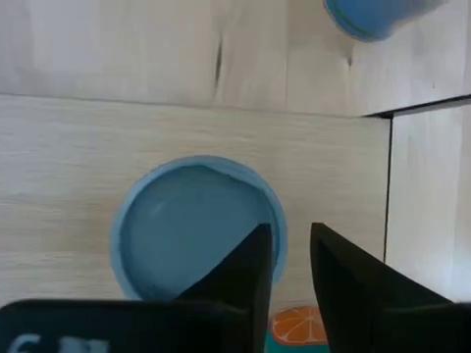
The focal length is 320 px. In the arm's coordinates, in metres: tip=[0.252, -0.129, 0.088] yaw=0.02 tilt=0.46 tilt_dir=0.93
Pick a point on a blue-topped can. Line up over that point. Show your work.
Blue-topped can: pixel (369, 19)
Spot straight below the gripper: (233, 212)
Offset right in the image ≈ 0.075 m
Offset up in the image ≈ 0.115 m
Image right, in the arm's axes = (cos(yaw), sin(yaw)) = (cos(0.02), sin(0.02)) = (1.000, 0.020)
Image up, in the arm's axes = (-sin(yaw), cos(yaw)) = (-0.020, 1.000)
Move = offset right × image right + offset up × image up = 0.075 × (1.000, 0.020) + 0.115 × (-0.020, 1.000) = (0.073, 0.117) m
Target = tip + move = (0.252, -0.129) + (0.073, 0.117) = (0.325, -0.012) m
Distance to move = √(0.073² + 0.117²) = 0.138 m
Lined up to begin with (within 0.02 m)? 0.138 ≥ 0.02, so no
